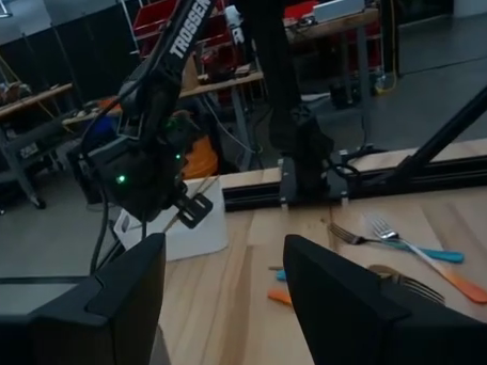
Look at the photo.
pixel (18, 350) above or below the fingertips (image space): Below.
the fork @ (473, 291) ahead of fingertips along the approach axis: 23.3 centimetres.
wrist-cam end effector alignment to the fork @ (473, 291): 30.2 centimetres to the right, then 18.4 centimetres down.
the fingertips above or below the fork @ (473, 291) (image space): Above.
